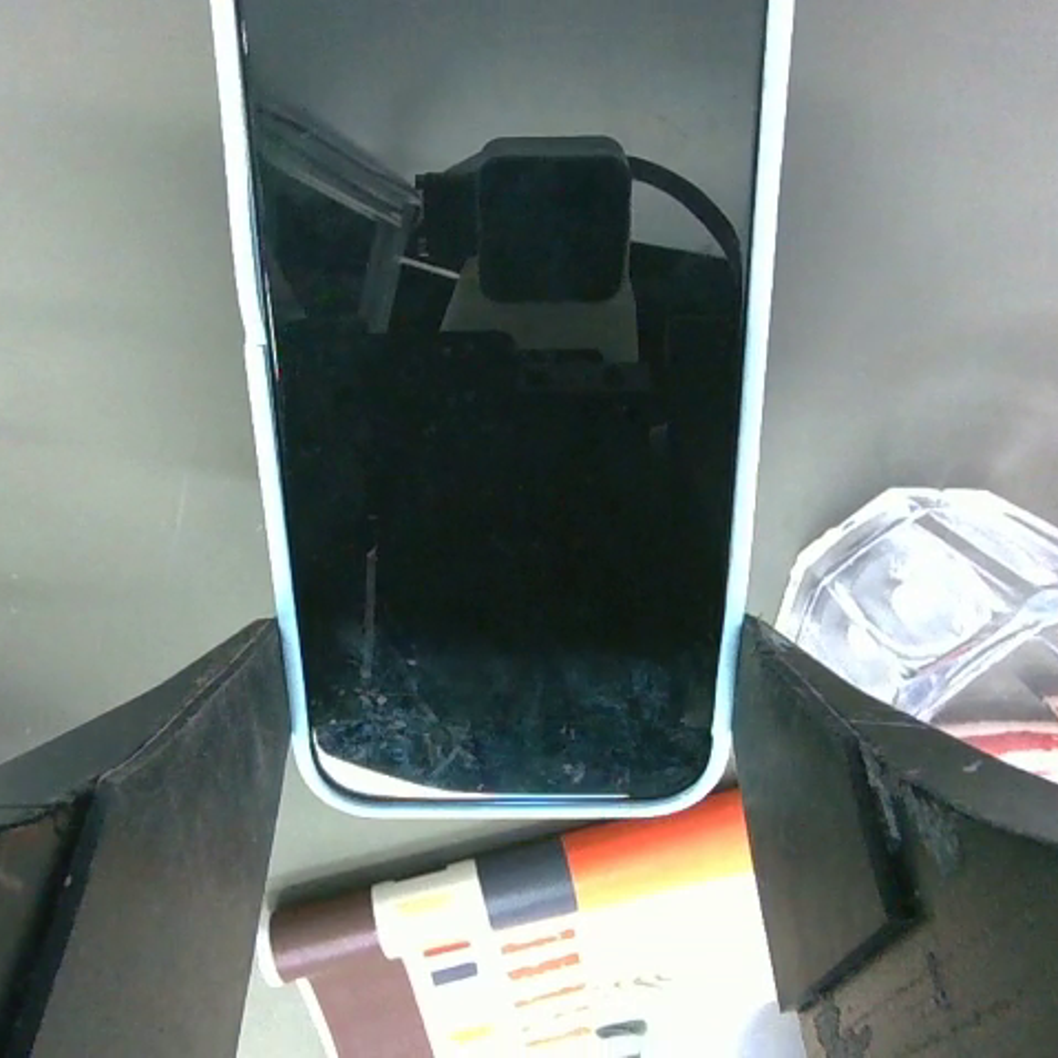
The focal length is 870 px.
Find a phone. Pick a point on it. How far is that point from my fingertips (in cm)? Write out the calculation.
Where the fingertips would meet: pixel (511, 640), depth ≈ 14.9 cm
Phone: pixel (502, 208), depth ≈ 11.7 cm
Ahead = object depth − fingertip depth = 11.7 − 14.9 = -3.2 cm
Right of the fingertips ≈ -0.1 cm
Down from the fingertips ≈ -6.3 cm
Straight-line distance = √(ahead² + right² + down²) = √((-3.2)² + (-0.1)² + (-6.3)²) = 7.1 cm
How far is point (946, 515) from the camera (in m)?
0.197
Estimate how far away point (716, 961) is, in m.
0.273
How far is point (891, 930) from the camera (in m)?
0.080
